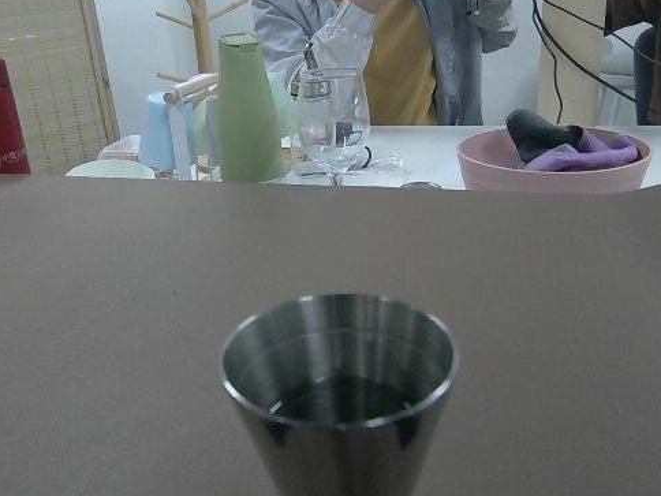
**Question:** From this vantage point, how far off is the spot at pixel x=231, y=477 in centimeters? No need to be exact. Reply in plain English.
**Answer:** The camera is separated from the spot at pixel x=231, y=477 by 26 centimetres.

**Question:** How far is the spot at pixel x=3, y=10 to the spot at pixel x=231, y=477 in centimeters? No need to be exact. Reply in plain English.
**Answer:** The vector from the spot at pixel x=3, y=10 to the spot at pixel x=231, y=477 has a length of 168 centimetres.

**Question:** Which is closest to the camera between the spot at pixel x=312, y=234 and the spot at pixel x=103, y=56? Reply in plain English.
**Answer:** Of the spot at pixel x=103, y=56 and the spot at pixel x=312, y=234, the one nearer the lens is the spot at pixel x=312, y=234.

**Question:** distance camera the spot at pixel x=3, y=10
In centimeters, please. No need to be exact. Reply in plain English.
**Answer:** Measured from the camera, the spot at pixel x=3, y=10 is 156 centimetres away.

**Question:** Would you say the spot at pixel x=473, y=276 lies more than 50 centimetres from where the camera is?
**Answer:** no

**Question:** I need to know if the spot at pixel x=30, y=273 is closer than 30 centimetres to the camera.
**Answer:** no

